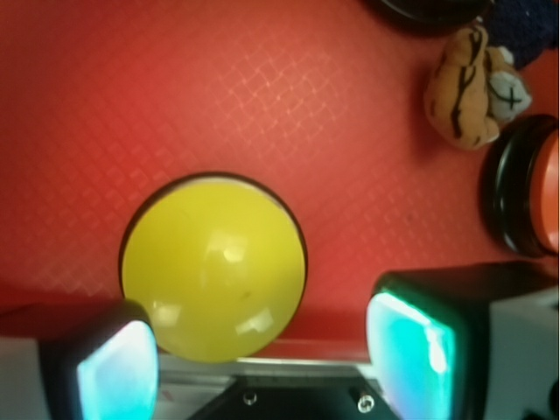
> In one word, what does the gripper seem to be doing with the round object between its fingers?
Pressing
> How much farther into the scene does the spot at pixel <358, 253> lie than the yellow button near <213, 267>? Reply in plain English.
I'd say 4.8 cm.
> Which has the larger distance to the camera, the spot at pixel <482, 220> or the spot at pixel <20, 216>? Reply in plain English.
The spot at pixel <482, 220> lies farther out.
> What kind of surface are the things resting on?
A red textured surface
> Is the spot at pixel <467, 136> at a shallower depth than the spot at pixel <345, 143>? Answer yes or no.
yes
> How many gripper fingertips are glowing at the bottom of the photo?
Two fingertips
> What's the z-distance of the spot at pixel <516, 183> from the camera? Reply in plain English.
13.8 cm from the camera.
